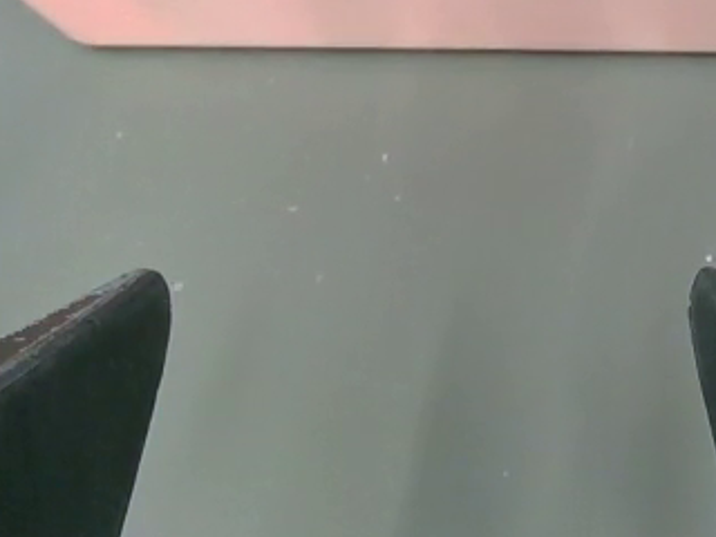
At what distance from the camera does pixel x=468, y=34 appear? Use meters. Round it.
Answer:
0.28 m.
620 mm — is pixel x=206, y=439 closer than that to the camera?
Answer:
Yes.
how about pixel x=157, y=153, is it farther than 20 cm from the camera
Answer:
Yes.
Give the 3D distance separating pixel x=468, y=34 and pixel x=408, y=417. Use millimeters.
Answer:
123 mm.
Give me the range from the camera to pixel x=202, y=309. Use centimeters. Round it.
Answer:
29 cm.
